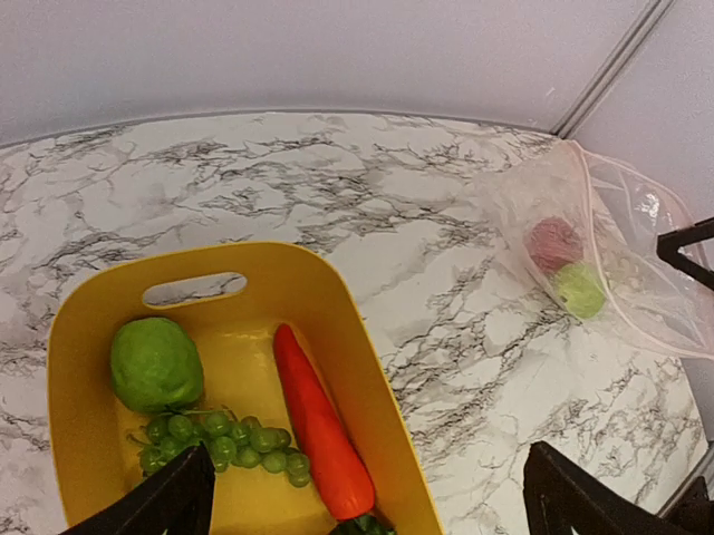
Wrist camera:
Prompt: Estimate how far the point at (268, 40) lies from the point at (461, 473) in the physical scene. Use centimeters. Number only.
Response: 55.0

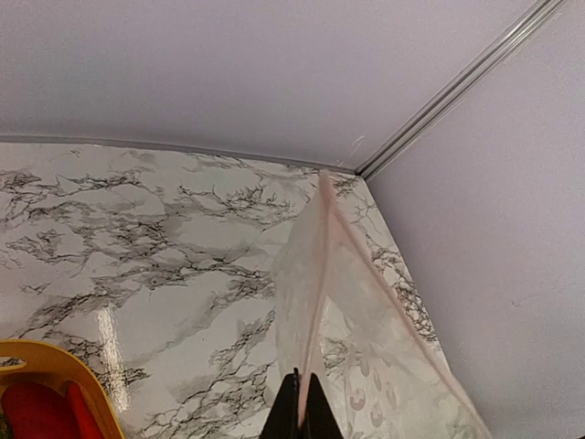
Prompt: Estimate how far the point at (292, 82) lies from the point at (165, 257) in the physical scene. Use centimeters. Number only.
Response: 32.6

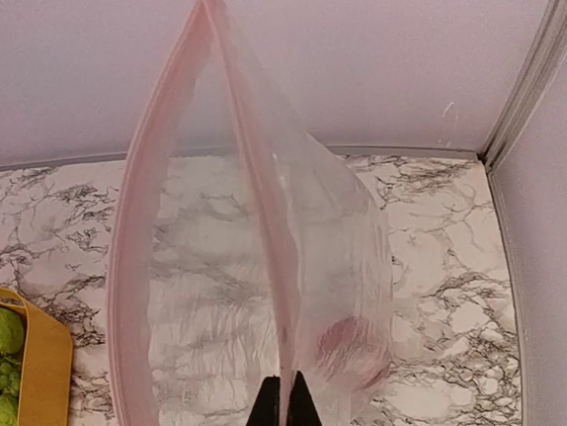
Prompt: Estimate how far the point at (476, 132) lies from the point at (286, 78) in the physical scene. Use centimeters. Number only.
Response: 32.3

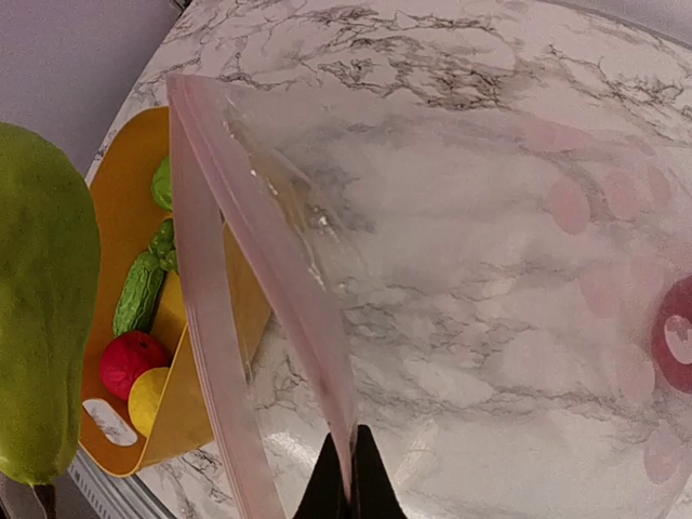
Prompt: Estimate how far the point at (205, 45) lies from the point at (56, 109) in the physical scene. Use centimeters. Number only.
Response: 30.9

